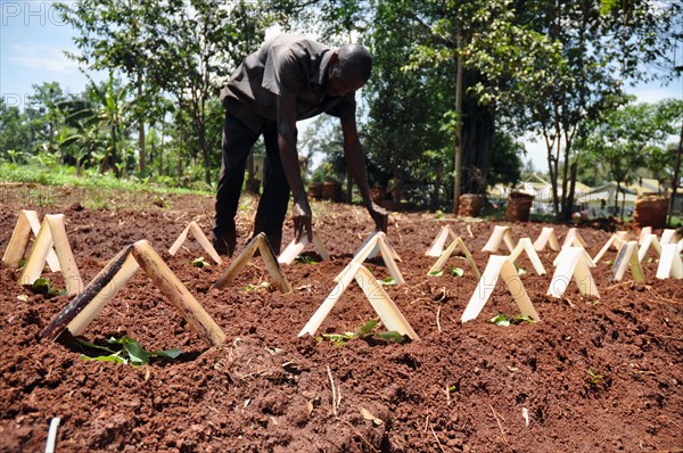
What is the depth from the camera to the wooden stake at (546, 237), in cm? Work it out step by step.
Edges: (533, 245), (559, 245)
Actual size parallel to the image plane ≈ 27.2 cm
Size in pixels = 559 − 533 = 26 px
Focal length ≈ 540 px
Depth = focal length × actual size ÷ size in pixels = 540 × 27.2 ÷ 26 = 564.9 cm
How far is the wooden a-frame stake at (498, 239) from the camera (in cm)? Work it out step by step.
Edges: (482, 248), (513, 248)
Actual size parallel to the image plane ≈ 28.8 cm
Size in pixels = 513 − 482 = 31 px
Depth = focal length × actual size ÷ size in pixels = 540 × 28.8 ÷ 31 = 501.7 cm
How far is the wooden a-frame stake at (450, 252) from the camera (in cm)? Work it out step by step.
Edges: (427, 273), (480, 273)
Actual size parallel to the image plane ≈ 34.8 cm
Size in pixels = 480 − 427 = 53 px
Depth = focal length × actual size ÷ size in pixels = 540 × 34.8 ÷ 53 = 354.6 cm
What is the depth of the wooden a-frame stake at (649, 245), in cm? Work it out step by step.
Edges: (638, 253), (660, 242)
Actual size parallel to the image plane ≈ 21.4 cm
Size in pixels = √((660 − 638)² + (253 − 242)²) = 25 px
Depth = focal length × actual size ÷ size in pixels = 540 × 21.4 ÷ 25 = 462.2 cm
